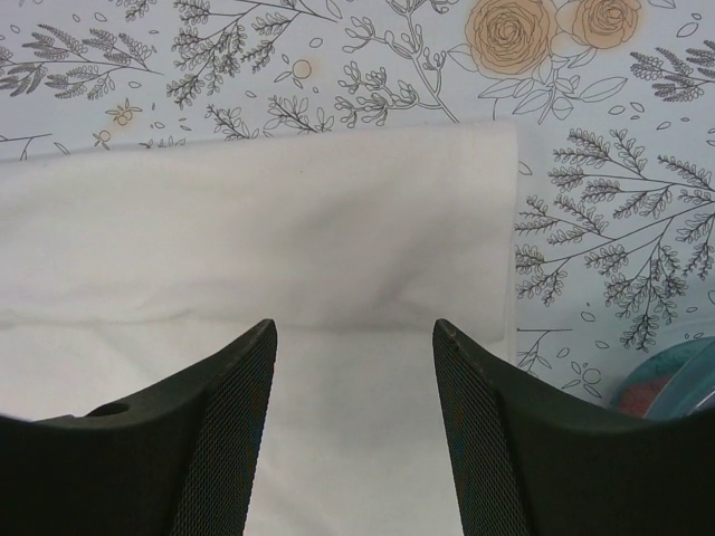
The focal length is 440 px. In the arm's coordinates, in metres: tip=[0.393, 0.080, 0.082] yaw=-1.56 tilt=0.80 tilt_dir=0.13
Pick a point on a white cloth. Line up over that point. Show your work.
White cloth: pixel (142, 257)
Spot straight below the gripper: (373, 300)
Offset right in the picture ≈ -0.121 m
Offset up in the picture ≈ 0.021 m
Picture right, in the arm's axes = (cos(yaw), sin(yaw)) = (cos(-1.56), sin(-1.56)) = (0.011, -1.000)
Picture up, in the arm's axes = (-sin(yaw), cos(yaw)) = (1.000, 0.011)
Move = offset right * picture right + offset up * picture up = -0.121 * (0.011, -1.000) + 0.021 * (1.000, 0.011) = (0.020, 0.121) m
Goal = tip + move = (0.393, 0.080) + (0.020, 0.121) = (0.413, 0.201) m
Distance to move = sqrt(0.020^2 + 0.121^2) = 0.123 m
Lined up to begin with (within 0.02 m)? 0.123 >= 0.02, so no
